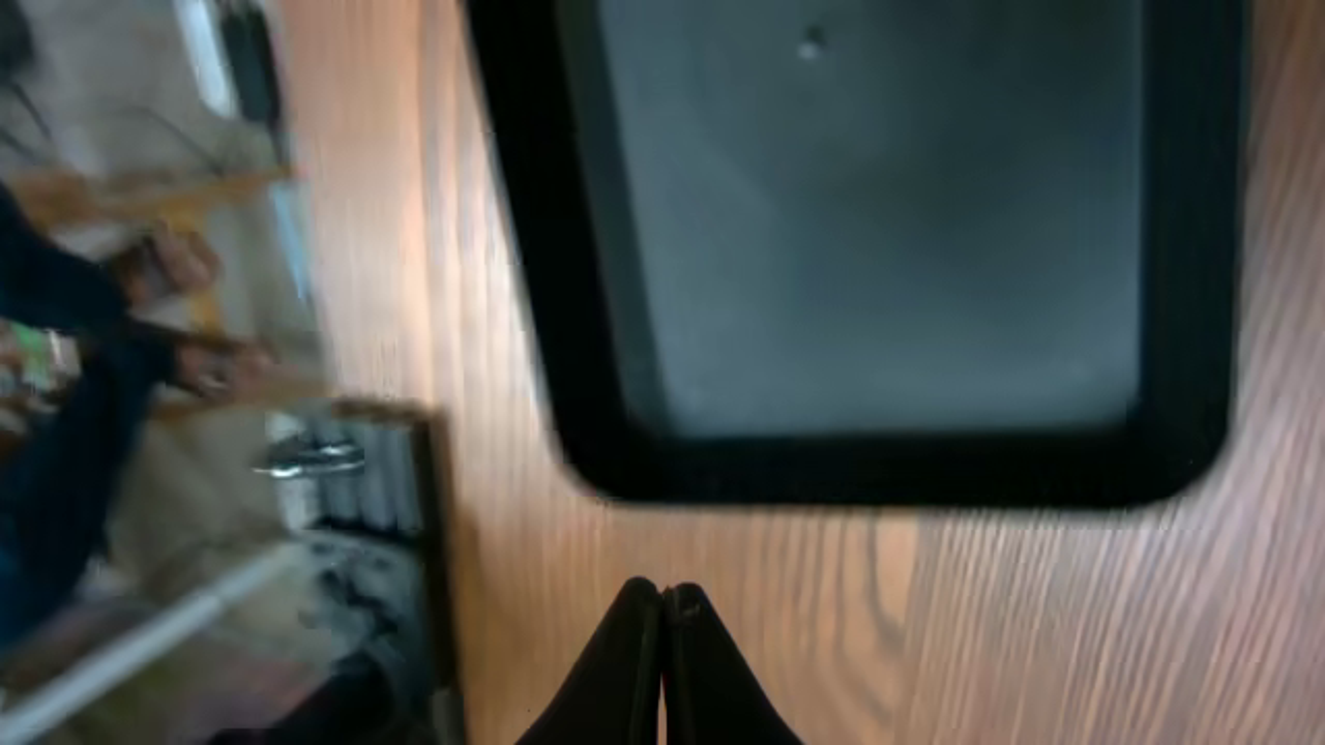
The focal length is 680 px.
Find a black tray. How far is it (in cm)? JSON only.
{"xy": [870, 207], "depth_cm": 21.1}
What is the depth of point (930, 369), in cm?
21.8
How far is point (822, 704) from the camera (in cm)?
27.0
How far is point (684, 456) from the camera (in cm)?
26.0
